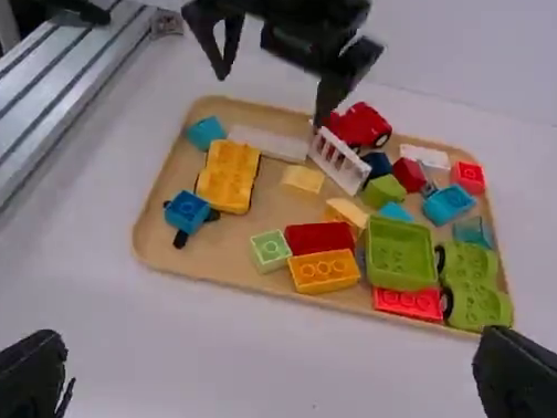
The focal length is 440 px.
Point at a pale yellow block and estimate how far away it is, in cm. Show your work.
Position in the image: (302, 177)
Edge pixels: (285, 173), (322, 184)
Size in the image = √((322 − 285)² + (184 − 173)²) = 39 px
Real size ≈ 4.3 cm
Distance = focal length × real size ÷ size in the image = 440 × 4.3 ÷ 39 = 48.5 cm
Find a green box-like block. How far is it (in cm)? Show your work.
Position in the image: (399, 248)
Edge pixels: (401, 221), (401, 290)
Size in the image = 290 − 221 = 69 px
Real size ≈ 6.9 cm
Distance = focal length × real size ÷ size in the image = 440 × 6.9 ÷ 69 = 44.0 cm
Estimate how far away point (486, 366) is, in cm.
9.1
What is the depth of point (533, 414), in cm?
8.1
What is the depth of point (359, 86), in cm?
66.4
